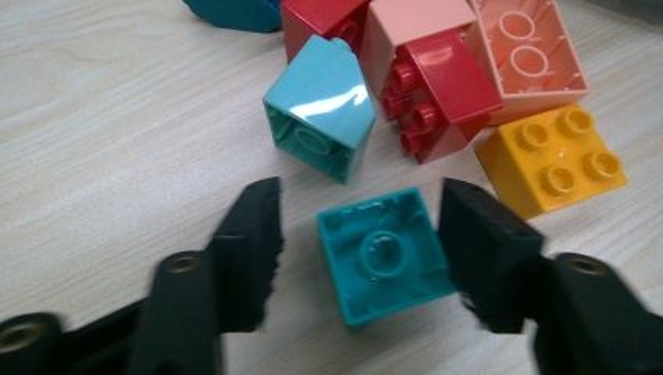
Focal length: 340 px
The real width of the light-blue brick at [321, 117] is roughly 32 mm.
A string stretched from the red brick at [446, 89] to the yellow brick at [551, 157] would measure 42 mm.
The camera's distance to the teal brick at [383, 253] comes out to 105 mm.
